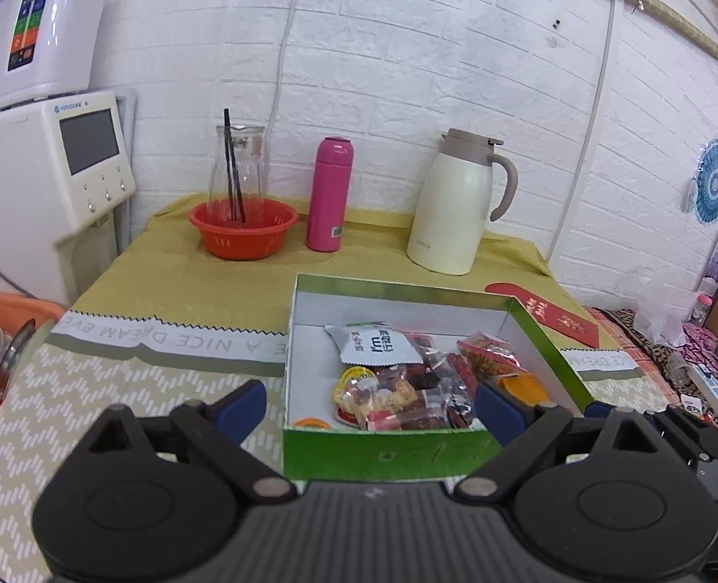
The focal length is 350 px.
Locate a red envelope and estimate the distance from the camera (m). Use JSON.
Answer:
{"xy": [550, 313], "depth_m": 0.556}

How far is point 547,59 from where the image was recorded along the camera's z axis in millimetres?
537

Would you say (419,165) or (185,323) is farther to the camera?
(419,165)

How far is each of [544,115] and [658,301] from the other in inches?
23.57

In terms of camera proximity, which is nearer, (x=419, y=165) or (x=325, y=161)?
(x=325, y=161)

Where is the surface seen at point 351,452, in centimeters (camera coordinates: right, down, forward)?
(-0.6, 10.9, 22.2)

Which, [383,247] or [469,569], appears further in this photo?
[383,247]

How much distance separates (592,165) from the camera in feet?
2.154

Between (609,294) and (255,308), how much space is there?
3.172 ft

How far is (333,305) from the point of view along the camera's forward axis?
404 millimetres

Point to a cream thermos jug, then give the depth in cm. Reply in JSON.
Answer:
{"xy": [456, 202], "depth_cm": 57.2}

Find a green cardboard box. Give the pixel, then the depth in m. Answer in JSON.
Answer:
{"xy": [380, 453], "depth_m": 0.226}

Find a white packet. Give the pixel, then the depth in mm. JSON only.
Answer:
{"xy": [376, 347], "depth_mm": 341}

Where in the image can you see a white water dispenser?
[59,174]

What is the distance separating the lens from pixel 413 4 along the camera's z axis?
0.483 meters

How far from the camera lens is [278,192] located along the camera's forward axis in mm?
649

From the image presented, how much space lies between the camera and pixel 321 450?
21.8 cm

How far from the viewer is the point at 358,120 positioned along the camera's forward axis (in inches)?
23.47

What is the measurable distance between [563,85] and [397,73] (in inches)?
14.54

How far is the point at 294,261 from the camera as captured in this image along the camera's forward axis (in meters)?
0.566

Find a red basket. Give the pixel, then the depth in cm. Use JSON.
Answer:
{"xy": [243, 231], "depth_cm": 48.5}

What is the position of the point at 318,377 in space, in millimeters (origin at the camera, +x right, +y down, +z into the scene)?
(-41, 86, 344)

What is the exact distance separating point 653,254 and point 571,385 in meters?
0.873
